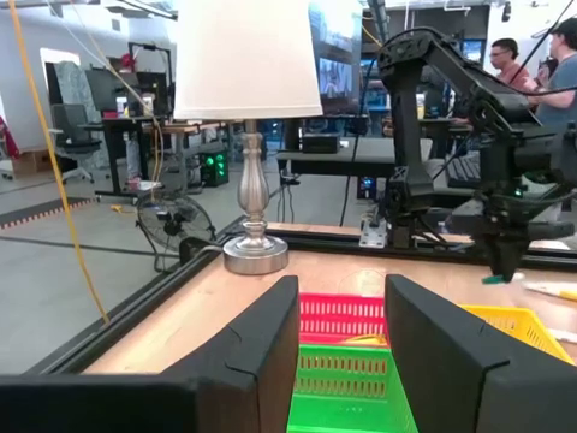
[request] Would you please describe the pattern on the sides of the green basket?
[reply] Its sides have rows of small slots cut through them.
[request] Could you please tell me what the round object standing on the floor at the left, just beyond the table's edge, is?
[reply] It is a fan with a dark wire guard.
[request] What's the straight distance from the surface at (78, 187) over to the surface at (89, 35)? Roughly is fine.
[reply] 81 inches
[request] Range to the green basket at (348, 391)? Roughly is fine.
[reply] 16 inches
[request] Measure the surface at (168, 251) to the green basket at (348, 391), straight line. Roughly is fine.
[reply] 114 inches
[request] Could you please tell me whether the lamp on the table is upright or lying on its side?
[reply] Upright
